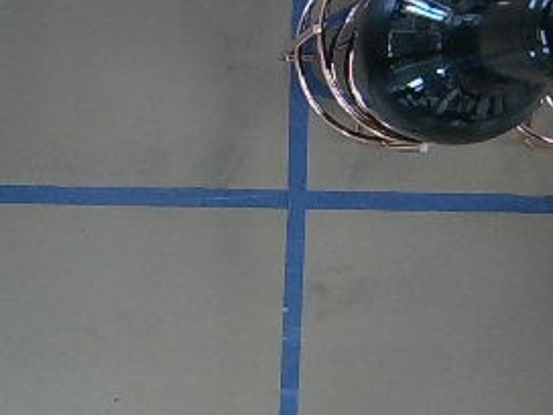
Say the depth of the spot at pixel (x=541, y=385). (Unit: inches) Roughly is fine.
21
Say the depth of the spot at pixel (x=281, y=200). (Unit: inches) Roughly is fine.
20
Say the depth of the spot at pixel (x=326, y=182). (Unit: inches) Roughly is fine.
20
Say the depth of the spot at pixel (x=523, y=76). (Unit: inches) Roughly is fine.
11
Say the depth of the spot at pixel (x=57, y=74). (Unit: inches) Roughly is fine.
19
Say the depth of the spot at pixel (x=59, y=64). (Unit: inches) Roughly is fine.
19
